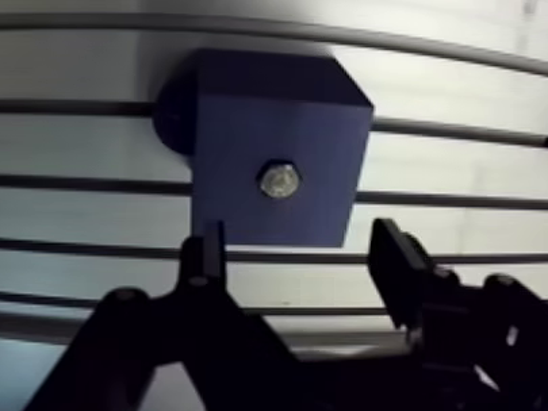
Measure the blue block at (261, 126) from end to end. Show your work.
Physical size ≈ 9.6 cm
Opposite edges: (253, 245), (266, 53)
Size in pixels = √((266 − 253)² + (245 − 53)²) = 192 px
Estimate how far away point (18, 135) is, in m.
0.29
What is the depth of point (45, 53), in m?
0.27
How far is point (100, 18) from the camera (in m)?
0.26
